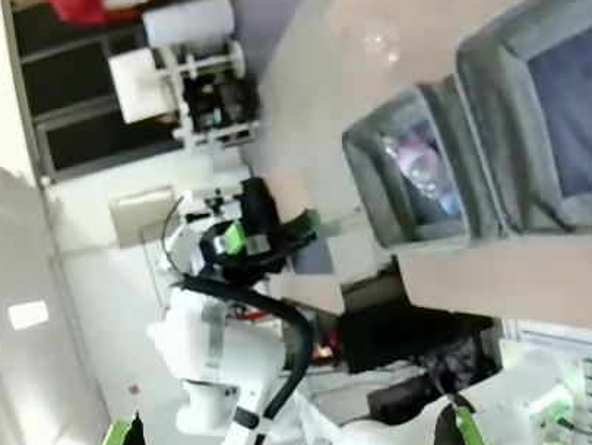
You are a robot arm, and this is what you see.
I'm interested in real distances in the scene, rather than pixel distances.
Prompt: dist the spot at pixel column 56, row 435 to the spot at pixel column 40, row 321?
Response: The spot at pixel column 40, row 321 lies at a distance from the spot at pixel column 56, row 435 of about 3.5 feet.

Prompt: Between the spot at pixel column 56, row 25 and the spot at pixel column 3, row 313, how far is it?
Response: The spot at pixel column 56, row 25 lies at a distance from the spot at pixel column 3, row 313 of about 13.0 feet.

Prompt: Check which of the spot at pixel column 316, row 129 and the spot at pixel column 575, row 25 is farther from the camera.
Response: Of the spot at pixel column 316, row 129 and the spot at pixel column 575, row 25, the more distant from the viewpoint is the spot at pixel column 316, row 129.

